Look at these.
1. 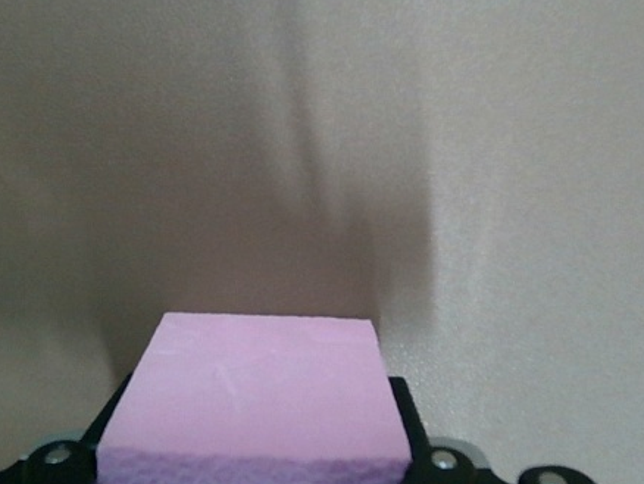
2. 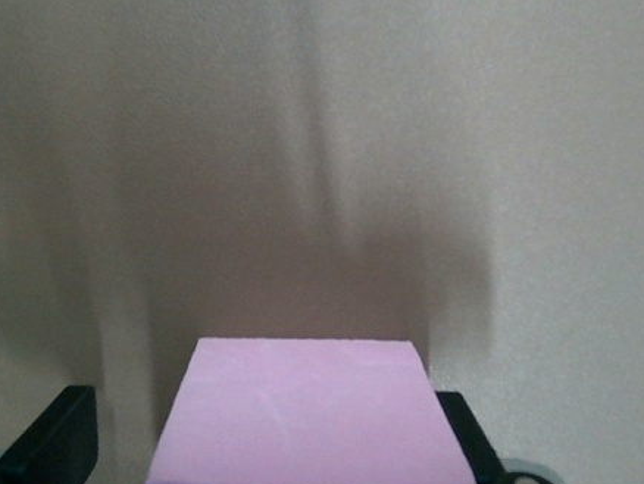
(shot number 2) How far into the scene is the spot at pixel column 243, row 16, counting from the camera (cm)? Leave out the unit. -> 14.3
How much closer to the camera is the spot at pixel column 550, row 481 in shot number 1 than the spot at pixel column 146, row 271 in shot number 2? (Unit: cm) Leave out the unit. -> 4.8
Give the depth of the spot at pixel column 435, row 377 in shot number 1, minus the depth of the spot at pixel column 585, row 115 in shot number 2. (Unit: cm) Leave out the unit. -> 2.3
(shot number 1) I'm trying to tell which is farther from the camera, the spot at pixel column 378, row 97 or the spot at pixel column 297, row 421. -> spot at pixel column 378, row 97
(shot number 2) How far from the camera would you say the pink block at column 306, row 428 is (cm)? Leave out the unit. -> 12.1
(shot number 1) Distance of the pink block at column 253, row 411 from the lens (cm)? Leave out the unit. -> 12.5
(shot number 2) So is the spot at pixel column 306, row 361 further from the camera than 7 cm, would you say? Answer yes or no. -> Yes
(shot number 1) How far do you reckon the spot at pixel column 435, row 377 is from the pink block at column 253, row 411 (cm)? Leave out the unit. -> 6.9
